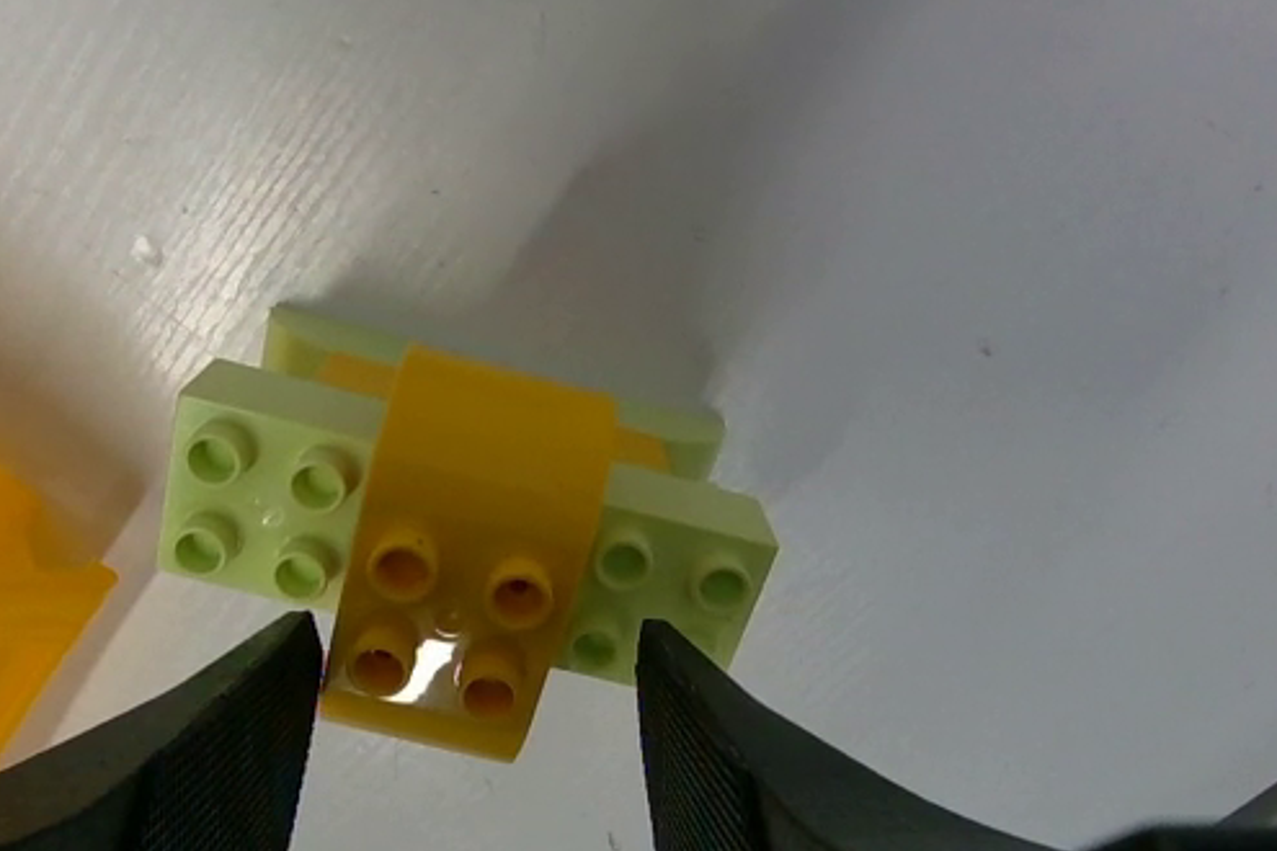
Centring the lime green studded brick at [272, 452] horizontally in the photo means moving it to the right.
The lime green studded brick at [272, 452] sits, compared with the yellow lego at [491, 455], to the left in the photo.
